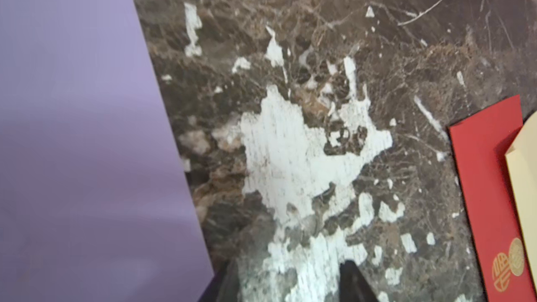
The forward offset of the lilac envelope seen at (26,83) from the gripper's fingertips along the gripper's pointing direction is 0.02 m.
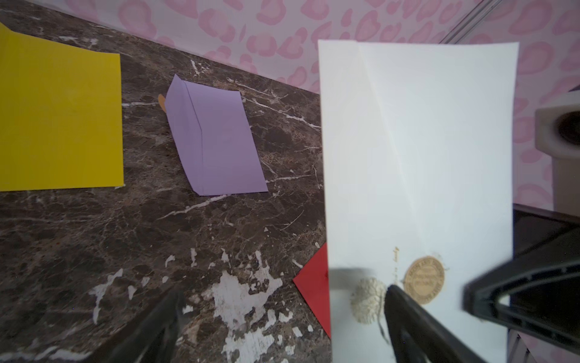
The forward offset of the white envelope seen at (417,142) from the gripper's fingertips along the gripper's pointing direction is 0.03 m.
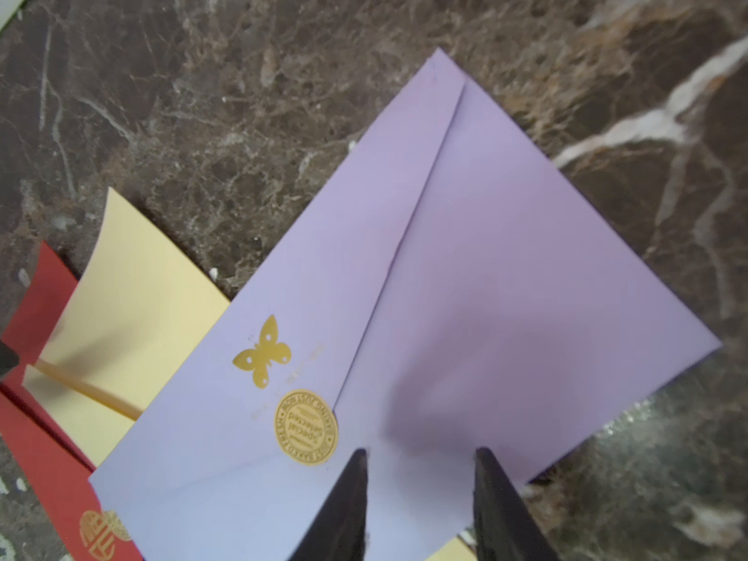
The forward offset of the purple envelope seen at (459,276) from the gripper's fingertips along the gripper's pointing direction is 0.03 m.
